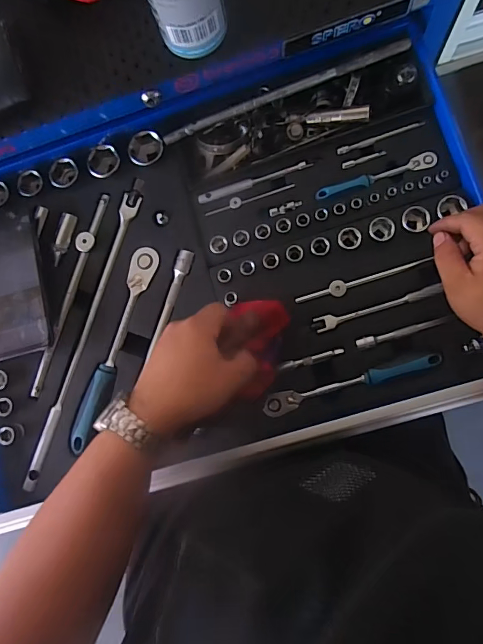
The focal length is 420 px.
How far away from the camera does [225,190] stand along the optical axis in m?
0.481

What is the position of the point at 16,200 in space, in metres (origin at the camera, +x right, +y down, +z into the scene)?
(-0.263, -0.142, 0.496)

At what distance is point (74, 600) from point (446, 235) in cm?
44.1

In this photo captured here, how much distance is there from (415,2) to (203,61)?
21.6cm

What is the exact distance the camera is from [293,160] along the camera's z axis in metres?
0.476

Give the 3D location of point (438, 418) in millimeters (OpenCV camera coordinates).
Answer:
(246, 121, 531)

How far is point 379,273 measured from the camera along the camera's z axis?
1.456 feet

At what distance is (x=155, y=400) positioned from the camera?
0.343m

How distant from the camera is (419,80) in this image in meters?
0.458

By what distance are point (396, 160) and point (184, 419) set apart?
0.353 metres

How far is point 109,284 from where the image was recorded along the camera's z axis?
0.488m

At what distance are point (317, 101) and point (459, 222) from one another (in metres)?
0.216

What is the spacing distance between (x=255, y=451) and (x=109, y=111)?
0.421m

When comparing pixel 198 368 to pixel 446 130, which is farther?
pixel 446 130

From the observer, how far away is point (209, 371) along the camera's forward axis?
0.363 metres

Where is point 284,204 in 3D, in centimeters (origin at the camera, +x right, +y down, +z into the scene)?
(4.8, -13.1, 47.4)

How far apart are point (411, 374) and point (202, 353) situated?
0.724 ft

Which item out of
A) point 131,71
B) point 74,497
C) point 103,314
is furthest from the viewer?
point 103,314

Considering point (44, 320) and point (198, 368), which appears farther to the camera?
point (44, 320)

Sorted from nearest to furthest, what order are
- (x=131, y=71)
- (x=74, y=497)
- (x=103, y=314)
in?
(x=74, y=497)
(x=131, y=71)
(x=103, y=314)

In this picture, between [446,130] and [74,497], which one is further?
[446,130]

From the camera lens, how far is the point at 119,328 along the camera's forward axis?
48.1 centimetres

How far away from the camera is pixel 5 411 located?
1.557 feet
